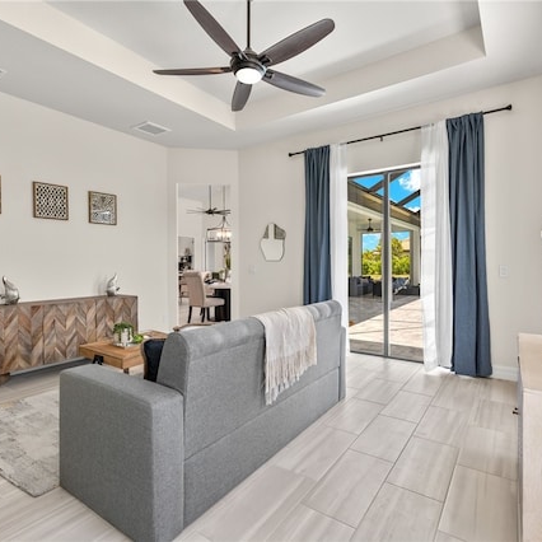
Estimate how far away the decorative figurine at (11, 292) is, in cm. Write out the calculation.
Opposite edges: (4, 276), (4, 304)
True span ≈ 28.1 cm
Span in the image = 304 - 276 = 28 px
Focal length ≈ 350 px
Distance = focal length · true span / span in the image = 350 · 28.1 / 28 = 351.2 cm
